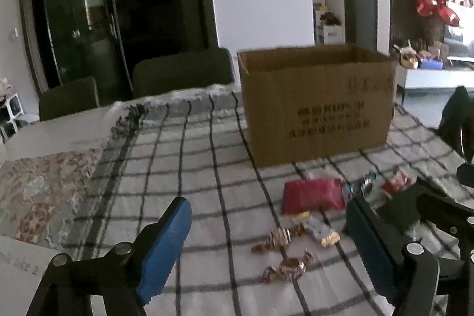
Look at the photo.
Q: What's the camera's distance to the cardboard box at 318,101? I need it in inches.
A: around 12.8 in
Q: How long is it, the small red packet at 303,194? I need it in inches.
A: around 3.0 in
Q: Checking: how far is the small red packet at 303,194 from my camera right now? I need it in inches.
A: around 11.6 in
